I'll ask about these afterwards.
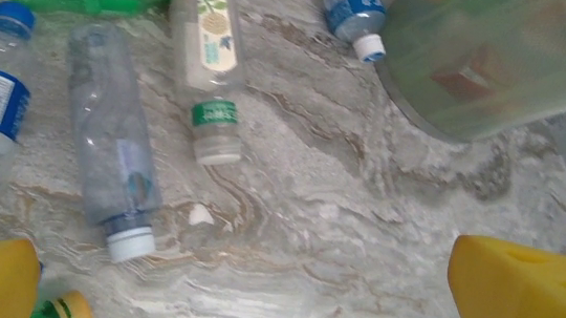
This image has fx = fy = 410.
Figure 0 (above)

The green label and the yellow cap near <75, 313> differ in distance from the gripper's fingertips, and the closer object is the yellow cap.
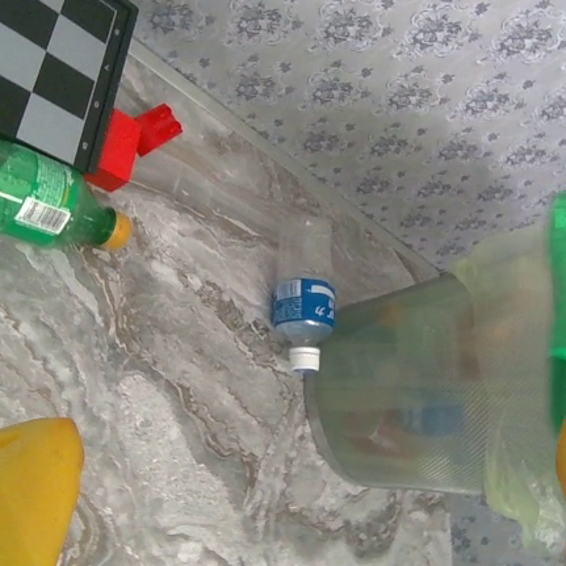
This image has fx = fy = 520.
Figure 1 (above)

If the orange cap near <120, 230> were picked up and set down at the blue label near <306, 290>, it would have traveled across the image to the right.
